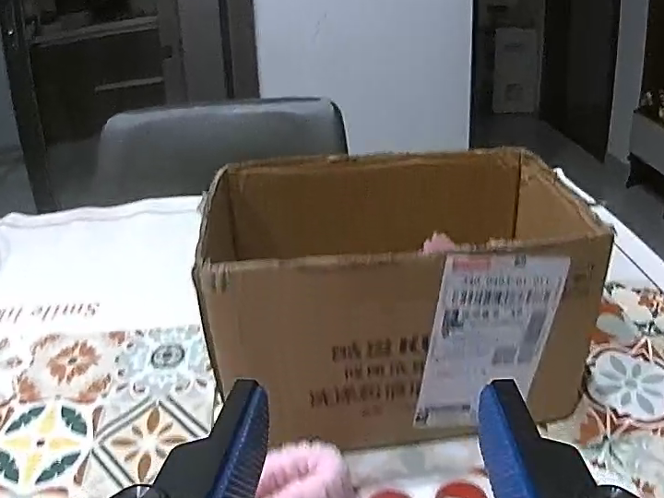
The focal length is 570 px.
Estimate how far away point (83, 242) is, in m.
0.625
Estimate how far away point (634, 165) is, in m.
2.492
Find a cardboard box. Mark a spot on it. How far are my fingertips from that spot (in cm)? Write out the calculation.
Where the fingertips would meet: pixel (372, 398), depth ≈ 13.1 cm
Cardboard box: pixel (315, 282), depth ≈ 28.3 cm
Forward = object depth - fingertip depth = 28.3 - 13.1 = 15.2 cm
Right of the fingertips ≈ -2.8 cm
Down from the fingertips ≈ -1.9 cm
Total distance = √(forward² + right² + down²) = √(15.2² + (-2.8)² + (-1.9)²) = 15.6 cm
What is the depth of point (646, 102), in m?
2.326
